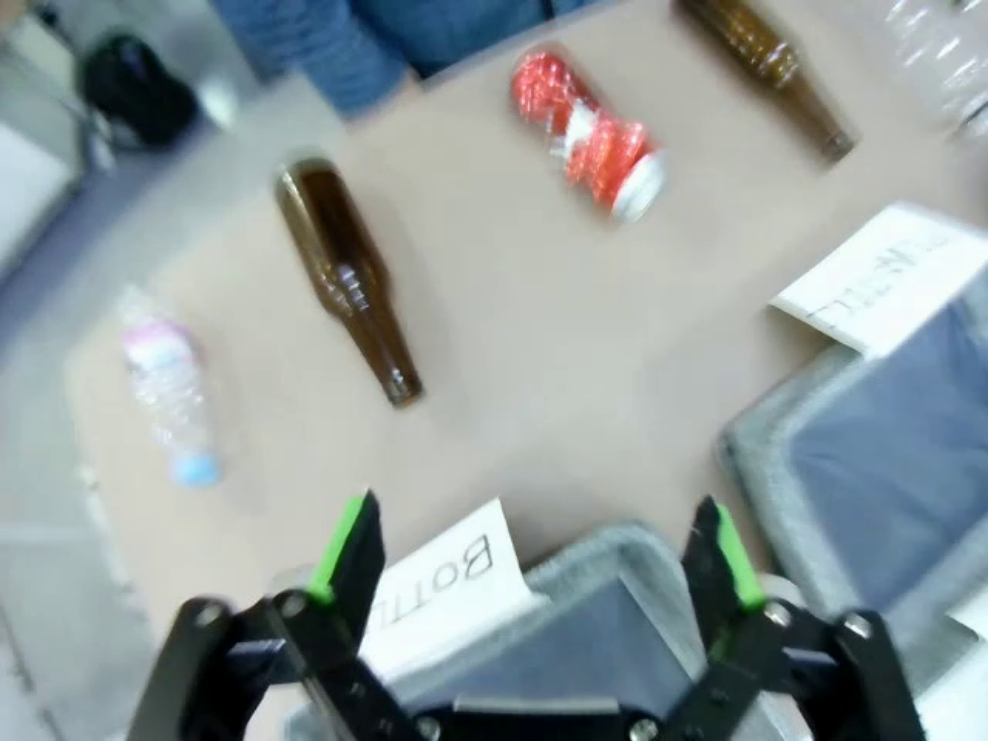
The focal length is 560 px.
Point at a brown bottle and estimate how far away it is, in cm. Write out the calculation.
Location: (341, 258)
Edges: (319, 297), (383, 270)
Size in the image = √((383 - 319)² + (297 - 270)²) = 69 px
Real size ≈ 4.8 cm
Distance = focal length × real size / size in the image = 560 × 4.8 / 69 = 39.0 cm
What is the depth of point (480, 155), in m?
0.416
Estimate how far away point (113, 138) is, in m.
1.566
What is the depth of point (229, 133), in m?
1.469
